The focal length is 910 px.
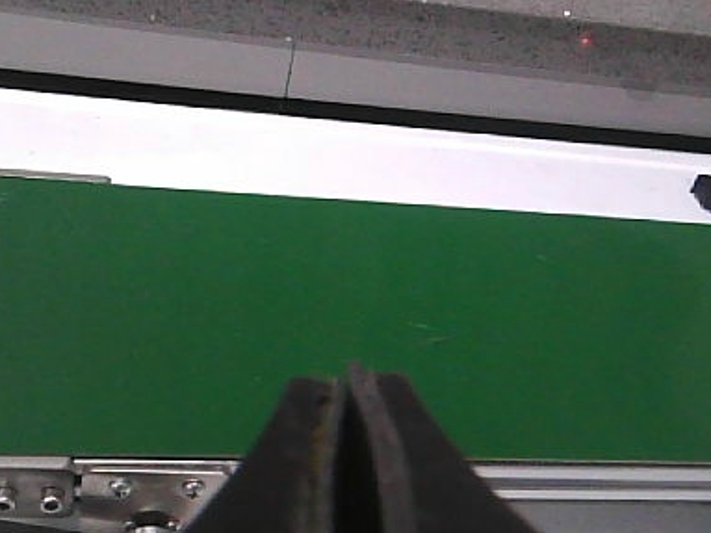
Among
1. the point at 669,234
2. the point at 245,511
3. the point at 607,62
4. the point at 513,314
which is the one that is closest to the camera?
the point at 245,511

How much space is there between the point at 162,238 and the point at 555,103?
34.2cm

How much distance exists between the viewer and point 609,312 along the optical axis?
410 mm

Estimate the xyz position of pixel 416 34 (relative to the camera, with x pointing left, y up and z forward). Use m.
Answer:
(-0.039, 0.150, 0.582)

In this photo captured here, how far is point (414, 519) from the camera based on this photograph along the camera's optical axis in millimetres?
82

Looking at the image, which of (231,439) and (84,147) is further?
(84,147)

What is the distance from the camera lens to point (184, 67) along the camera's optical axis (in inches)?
23.01

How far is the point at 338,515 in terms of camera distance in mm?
95

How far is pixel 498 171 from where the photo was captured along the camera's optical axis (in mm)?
606

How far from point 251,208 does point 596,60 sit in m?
0.304

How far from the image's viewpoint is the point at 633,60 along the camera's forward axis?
61.2 cm

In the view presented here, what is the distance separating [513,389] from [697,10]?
1.264 ft

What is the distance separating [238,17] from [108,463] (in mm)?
338

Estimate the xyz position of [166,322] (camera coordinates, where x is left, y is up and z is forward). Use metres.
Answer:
(0.075, -0.022, 0.359)

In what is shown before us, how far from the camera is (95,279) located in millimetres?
368

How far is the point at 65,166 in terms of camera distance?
529mm

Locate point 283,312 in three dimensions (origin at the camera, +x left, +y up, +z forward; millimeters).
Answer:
(30, -19, 374)

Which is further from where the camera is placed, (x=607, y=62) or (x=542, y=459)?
(x=607, y=62)

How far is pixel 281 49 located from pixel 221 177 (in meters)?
0.098

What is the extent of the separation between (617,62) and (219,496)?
1.903 feet

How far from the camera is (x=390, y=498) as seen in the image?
88 mm

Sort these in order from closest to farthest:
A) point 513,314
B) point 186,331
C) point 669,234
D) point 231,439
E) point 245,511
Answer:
1. point 245,511
2. point 231,439
3. point 186,331
4. point 513,314
5. point 669,234

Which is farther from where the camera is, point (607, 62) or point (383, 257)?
point (607, 62)
